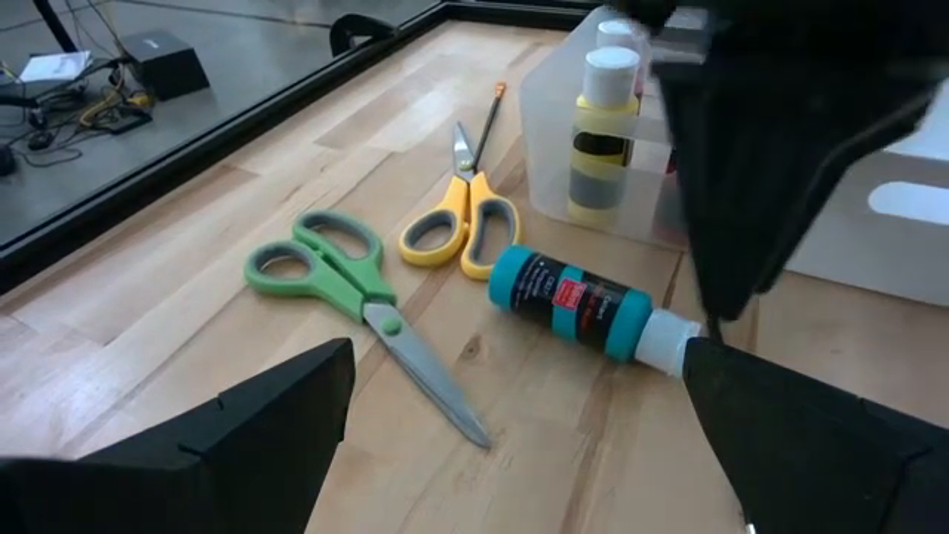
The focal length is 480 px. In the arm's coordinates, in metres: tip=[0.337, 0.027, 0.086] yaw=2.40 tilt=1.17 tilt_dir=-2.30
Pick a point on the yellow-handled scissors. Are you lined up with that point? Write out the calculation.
Yellow-handled scissors: at (469, 187)
Where the gripper would land, going straight down: (516, 530)
Error right in the picture ≈ -0.021 m
Error up in the picture ≈ 0.224 m
Picture right, in the arm's axes = (cos(yaw), sin(yaw)) = (cos(2.40), sin(2.40)) = (-0.737, 0.675)
Picture up, in the arm's axes = (-sin(yaw), cos(yaw)) = (-0.675, -0.737)
Move = error right * picture right + error up * picture up = -0.021 * (-0.737, 0.675) + 0.224 * (-0.675, -0.737) = (-0.136, -0.179) m
Target = tip + move = (0.337, 0.027) + (-0.136, -0.179) = (0.201, -0.152) m
Length of the move = sqrt((-0.136)^2 + (-0.179)^2) = 0.225 m
Lined up (within 0.02 m)? 0.225 >= 0.02, so no
